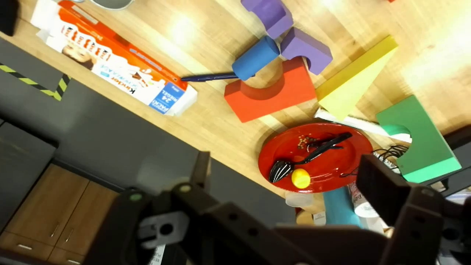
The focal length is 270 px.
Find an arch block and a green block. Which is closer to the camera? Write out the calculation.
Arch block: pixel (254, 102), depth ≈ 49.4 cm
Green block: pixel (429, 160), depth ≈ 42.8 cm
Comparison: 42.8 < 49.4
Answer: green block
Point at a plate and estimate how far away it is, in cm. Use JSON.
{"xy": [337, 162], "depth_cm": 64.6}
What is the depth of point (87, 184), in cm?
224.7
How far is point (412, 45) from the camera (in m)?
0.45
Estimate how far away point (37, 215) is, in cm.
194.7
